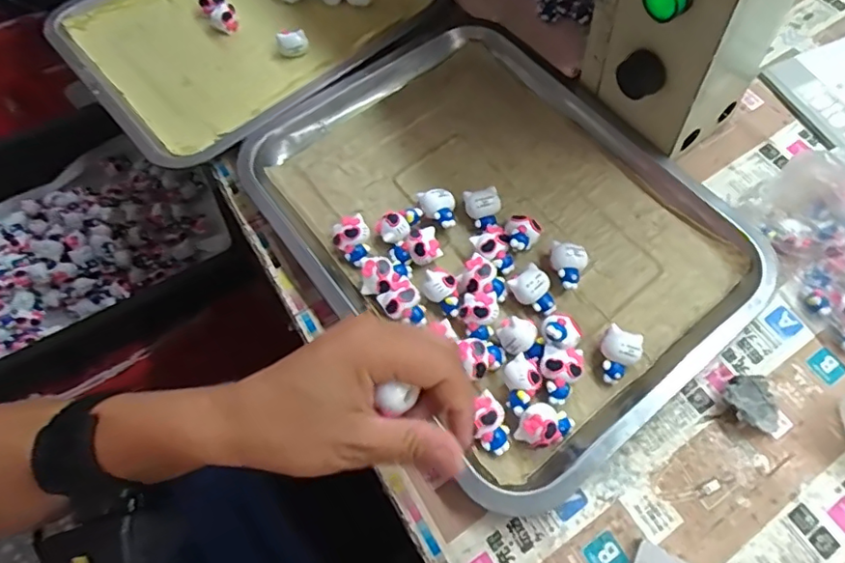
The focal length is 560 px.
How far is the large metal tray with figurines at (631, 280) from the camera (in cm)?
41.3
